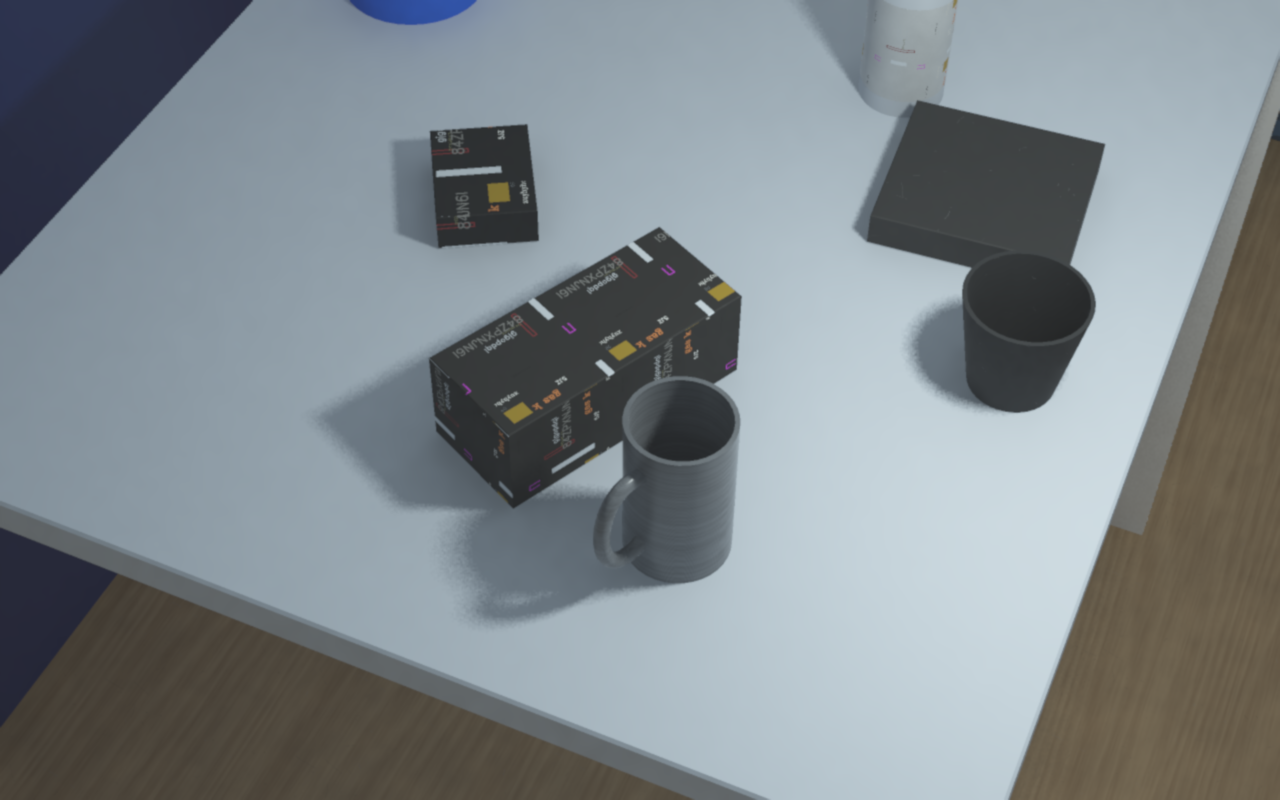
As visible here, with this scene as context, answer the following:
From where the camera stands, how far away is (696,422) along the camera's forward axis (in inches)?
47.29

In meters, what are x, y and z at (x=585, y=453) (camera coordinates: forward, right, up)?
(1.269, -0.034, -0.034)

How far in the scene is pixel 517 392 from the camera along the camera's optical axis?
1.222 metres

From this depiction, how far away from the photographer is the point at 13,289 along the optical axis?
137.4 cm

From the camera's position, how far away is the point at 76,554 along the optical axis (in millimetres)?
1258

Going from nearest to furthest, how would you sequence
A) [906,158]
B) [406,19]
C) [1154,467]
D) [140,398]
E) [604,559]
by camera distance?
[604,559], [140,398], [906,158], [406,19], [1154,467]

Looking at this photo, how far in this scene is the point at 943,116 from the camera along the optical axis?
1461 mm

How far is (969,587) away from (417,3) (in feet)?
2.133

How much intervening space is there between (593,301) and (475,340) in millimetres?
80

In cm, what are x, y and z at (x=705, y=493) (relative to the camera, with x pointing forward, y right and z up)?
(115.6, 3.8, -5.4)

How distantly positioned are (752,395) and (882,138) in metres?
0.273

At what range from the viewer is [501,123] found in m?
1.491

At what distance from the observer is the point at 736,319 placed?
4.237ft

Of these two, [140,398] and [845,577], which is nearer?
[845,577]

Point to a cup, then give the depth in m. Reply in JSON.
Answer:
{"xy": [1026, 313], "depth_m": 1.324}

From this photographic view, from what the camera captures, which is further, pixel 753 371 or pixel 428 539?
pixel 753 371

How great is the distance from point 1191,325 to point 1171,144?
0.465 m

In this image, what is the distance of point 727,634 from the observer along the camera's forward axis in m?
1.193
